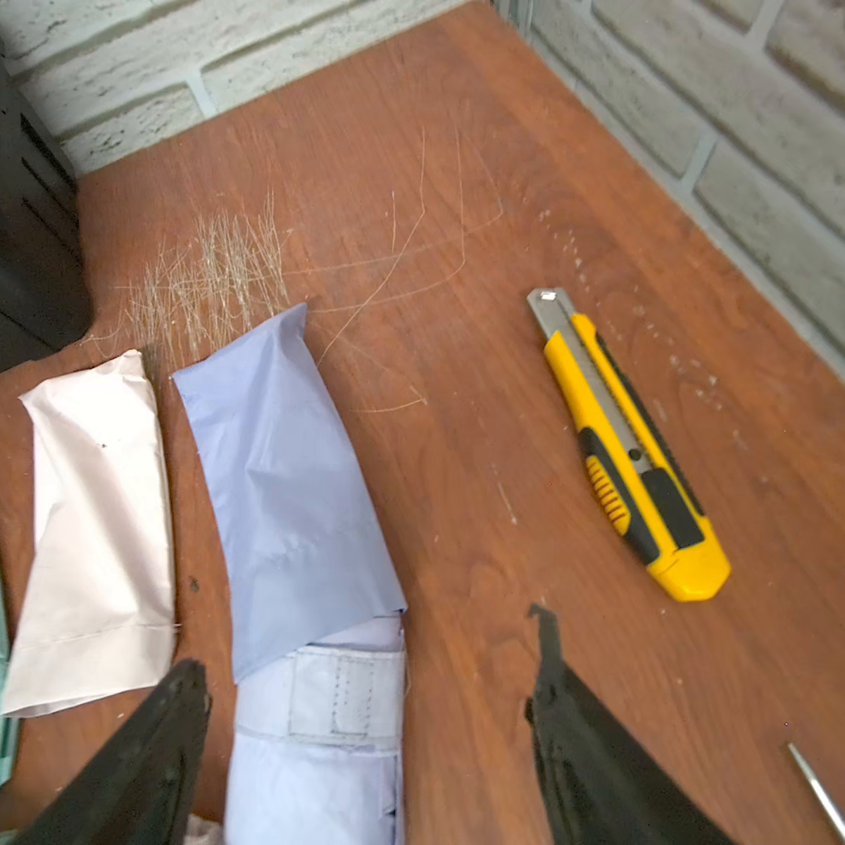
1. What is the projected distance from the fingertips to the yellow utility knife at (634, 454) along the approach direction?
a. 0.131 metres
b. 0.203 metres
a. 0.131 metres
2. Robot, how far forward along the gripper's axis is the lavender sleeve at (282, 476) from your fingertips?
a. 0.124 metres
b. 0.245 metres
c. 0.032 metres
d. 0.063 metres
a. 0.124 metres
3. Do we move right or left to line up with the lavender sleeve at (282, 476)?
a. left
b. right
a. left
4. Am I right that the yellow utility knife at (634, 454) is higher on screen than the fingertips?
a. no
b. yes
b. yes
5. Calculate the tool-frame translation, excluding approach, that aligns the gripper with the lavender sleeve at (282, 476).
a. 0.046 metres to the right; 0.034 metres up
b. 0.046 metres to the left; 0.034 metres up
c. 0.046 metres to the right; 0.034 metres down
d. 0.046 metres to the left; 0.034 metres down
d. 0.046 metres to the left; 0.034 metres down
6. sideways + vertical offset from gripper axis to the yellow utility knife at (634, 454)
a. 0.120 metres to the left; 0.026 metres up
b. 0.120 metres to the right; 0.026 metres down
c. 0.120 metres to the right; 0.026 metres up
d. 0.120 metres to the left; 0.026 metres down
b. 0.120 metres to the right; 0.026 metres down
